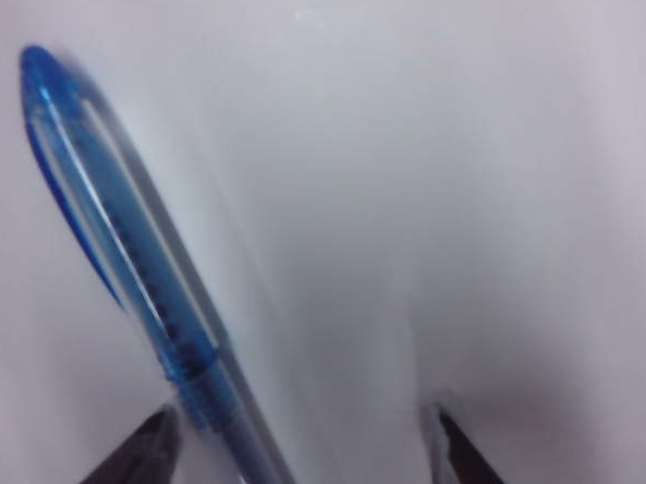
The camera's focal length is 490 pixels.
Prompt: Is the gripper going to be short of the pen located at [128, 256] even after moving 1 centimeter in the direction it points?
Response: yes

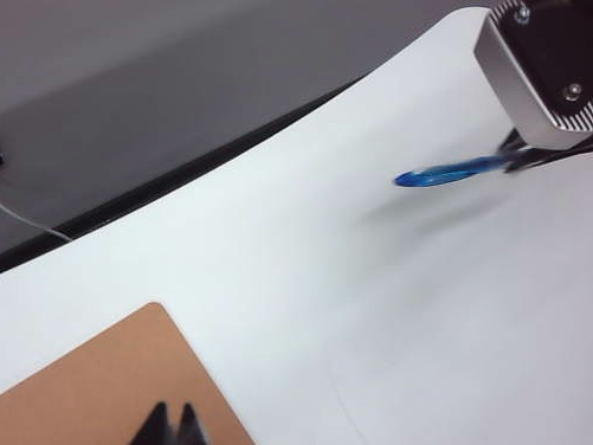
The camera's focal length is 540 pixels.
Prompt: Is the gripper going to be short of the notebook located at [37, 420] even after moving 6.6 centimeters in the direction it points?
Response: yes

